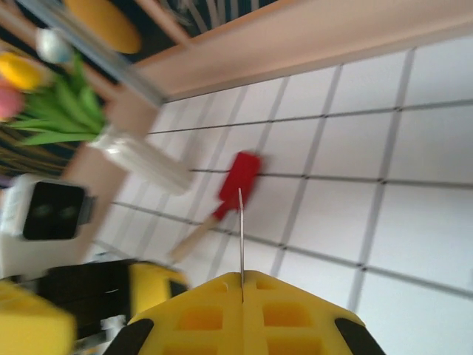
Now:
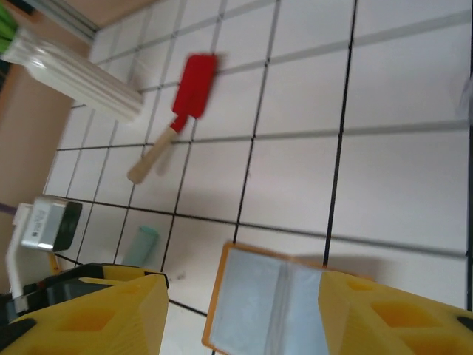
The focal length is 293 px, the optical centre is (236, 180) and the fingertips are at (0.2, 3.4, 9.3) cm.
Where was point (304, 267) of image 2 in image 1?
out of view
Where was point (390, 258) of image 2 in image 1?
out of view
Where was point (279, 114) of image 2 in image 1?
[311, 229]
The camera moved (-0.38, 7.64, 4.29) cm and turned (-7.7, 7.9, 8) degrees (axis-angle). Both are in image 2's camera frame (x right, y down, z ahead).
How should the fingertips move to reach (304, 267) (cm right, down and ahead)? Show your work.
Same point in image 1: out of view, so can't triangulate
Estimated depth: about 25.7 cm
Right of the camera = (x - centre x) * depth / focal length = (304 - 236) * 25.7 / 293 = 6.0 cm
Down from the camera = (y - centre y) * depth / focal length = (267 - 180) * 25.7 / 293 = 7.6 cm
From the fingertips = (right, down, depth) - fingertips = (6.0, 7.6, 25.7) - (0.2, 3.4, 9.3) = (5.8, 4.2, 16.4) cm
Would closing now pinch that exact spot? no
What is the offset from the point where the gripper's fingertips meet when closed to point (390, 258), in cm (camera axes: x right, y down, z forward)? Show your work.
Same point in image 1: out of view, so can't triangulate
Estimated depth: about 22.8 cm
Right of the camera = (x - centre x) * depth / focal length = (390 - 236) * 22.8 / 293 = 12.0 cm
Down from the camera = (y - centre y) * depth / focal length = (258 - 180) * 22.8 / 293 = 6.1 cm
From the fingertips = (right, down, depth) - fingertips = (12.0, 6.1, 22.8) - (0.2, 3.4, 9.3) = (11.8, 2.7, 13.5) cm
Would closing now pinch that exact spot? no
